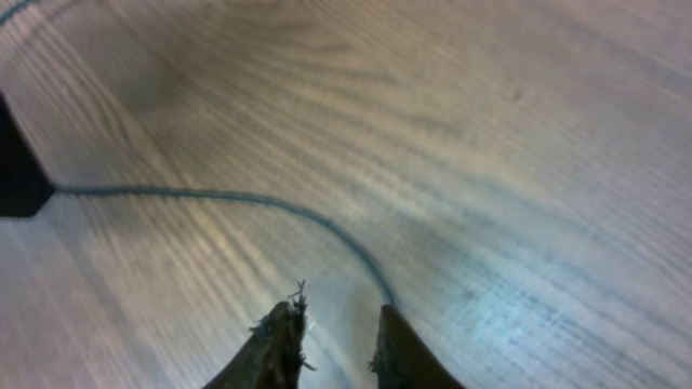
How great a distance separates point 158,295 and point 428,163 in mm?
157

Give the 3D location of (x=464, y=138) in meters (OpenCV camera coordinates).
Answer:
(0.063, -0.028, 0.180)

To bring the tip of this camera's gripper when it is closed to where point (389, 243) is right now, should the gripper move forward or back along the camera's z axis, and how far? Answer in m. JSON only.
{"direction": "forward", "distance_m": 0.076}

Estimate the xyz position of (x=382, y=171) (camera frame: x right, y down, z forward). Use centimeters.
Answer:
(2.0, -1.1, 18.3)

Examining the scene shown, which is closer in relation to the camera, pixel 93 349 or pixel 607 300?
pixel 607 300

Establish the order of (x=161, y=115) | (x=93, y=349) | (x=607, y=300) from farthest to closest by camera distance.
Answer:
(x=161, y=115), (x=93, y=349), (x=607, y=300)

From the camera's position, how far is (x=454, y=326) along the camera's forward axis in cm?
15.6

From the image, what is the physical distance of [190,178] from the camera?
0.201 metres

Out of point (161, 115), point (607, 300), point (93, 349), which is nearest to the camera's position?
point (607, 300)

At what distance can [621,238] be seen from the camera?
15.5 cm

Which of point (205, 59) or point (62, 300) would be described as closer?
point (62, 300)

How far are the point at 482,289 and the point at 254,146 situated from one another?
14.0 centimetres

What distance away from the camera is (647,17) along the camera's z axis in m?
0.183

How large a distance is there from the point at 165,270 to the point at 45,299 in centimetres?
7.4

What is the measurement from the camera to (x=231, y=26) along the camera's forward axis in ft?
0.753

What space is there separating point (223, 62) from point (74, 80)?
0.366 feet

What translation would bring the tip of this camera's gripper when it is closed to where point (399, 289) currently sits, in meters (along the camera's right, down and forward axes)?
(0.027, 0.010, 0.070)

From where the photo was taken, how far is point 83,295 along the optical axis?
0.191 meters

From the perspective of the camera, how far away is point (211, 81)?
0.719ft

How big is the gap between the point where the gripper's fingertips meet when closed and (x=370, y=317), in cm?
7.3

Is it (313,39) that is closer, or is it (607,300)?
(607,300)

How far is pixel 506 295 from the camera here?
15.6cm

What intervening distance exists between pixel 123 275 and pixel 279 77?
0.142 m

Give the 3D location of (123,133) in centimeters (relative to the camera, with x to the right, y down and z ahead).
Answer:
(-13.8, -3.7, 21.9)

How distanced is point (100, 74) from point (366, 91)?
185mm

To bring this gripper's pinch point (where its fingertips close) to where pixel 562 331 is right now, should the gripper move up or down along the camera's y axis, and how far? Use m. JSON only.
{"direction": "down", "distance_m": 0.024}

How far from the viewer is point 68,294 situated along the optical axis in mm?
193
